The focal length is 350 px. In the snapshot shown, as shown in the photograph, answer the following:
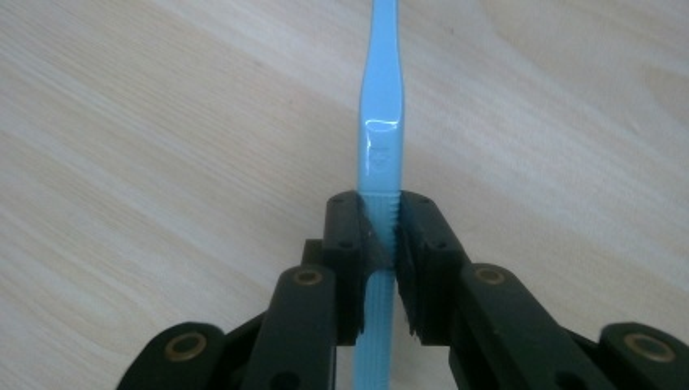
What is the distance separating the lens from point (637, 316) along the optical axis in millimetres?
136

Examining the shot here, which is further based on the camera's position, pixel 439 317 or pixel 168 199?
pixel 168 199

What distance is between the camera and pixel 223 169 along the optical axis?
14.9 cm

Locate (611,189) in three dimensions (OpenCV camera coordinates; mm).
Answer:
(103, -2, 134)

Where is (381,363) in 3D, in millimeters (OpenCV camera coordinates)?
(10, 46, 96)

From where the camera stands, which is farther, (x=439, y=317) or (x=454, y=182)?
(x=454, y=182)

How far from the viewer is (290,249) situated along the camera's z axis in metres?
0.147

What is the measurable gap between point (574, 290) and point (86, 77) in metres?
0.222

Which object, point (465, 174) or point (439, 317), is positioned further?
point (465, 174)

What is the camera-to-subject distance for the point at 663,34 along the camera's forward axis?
13.0 centimetres

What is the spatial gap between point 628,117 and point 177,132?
0.179 metres

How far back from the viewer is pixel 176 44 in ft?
0.486

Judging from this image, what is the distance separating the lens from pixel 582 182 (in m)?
0.135

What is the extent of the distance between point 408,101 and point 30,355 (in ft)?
0.669

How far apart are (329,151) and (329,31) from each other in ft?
0.158

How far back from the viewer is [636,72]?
13.1 cm

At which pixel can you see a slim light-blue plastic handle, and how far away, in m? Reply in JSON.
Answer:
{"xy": [382, 122], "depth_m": 0.078}

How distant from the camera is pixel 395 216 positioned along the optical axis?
0.274 ft
